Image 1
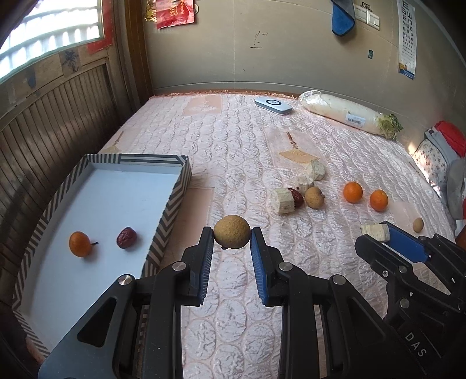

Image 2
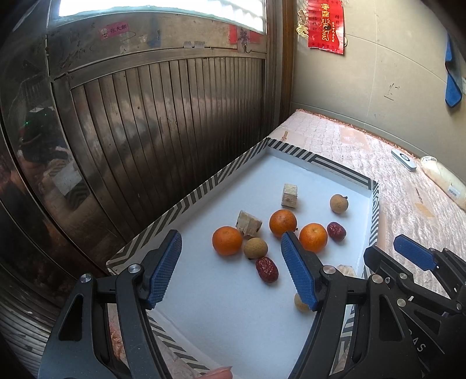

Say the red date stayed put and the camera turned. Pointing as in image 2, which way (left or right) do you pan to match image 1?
right

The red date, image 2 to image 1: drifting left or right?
left

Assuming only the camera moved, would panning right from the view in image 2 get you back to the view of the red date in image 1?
yes

